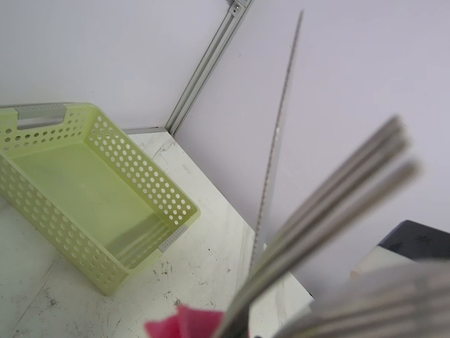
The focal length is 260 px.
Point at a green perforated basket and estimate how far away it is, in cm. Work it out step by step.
Location: (85, 188)
Edge pixels: (29, 222), (119, 128)
Size in pixels = √((119 − 29)² + (222 − 128)²) = 130 px
Actual size ≈ 21.9 cm
Depth = focal length × actual size / size in pixels = 260 × 21.9 / 130 = 43.8 cm
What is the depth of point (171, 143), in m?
0.755
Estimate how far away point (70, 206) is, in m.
0.429
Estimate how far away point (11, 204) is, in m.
0.374
